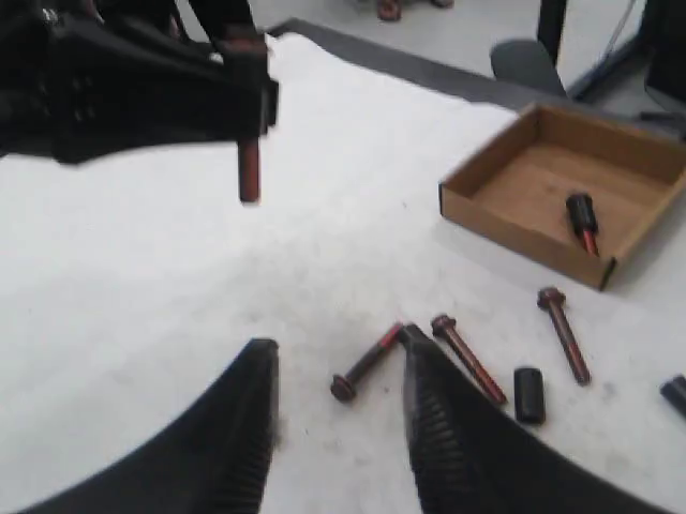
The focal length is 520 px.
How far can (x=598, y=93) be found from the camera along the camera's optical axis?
74.45 inches

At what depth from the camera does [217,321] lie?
1.418 feet

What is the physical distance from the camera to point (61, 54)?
0.601 feet

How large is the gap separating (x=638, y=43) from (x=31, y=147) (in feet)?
7.547

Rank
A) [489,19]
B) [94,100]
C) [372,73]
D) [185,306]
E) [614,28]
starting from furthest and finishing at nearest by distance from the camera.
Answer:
[489,19] > [614,28] > [372,73] > [185,306] > [94,100]

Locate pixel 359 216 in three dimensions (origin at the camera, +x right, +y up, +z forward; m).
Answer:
(0.014, 0.016, 0.499)

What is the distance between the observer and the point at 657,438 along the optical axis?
319 millimetres

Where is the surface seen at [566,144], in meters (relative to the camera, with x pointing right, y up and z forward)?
(0.218, 0.088, 0.519)

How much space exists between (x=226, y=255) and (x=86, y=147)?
29.4 cm

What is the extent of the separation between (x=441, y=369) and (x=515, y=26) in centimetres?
249.5

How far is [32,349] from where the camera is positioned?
0.438 metres

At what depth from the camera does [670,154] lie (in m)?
0.453

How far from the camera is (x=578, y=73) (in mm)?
1947

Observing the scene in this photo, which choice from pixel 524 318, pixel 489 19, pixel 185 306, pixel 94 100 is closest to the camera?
pixel 94 100

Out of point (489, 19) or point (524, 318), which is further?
point (489, 19)

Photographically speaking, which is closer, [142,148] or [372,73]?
[142,148]

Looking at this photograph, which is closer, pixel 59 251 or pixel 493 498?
pixel 493 498

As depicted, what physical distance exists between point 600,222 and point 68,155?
0.406 metres

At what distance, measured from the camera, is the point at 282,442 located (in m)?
0.351

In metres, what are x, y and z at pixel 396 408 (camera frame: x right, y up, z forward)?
(0.035, -0.118, 0.357)

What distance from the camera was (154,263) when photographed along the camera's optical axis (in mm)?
493

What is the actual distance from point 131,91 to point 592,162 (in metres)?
0.440

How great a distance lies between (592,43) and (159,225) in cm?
208.5
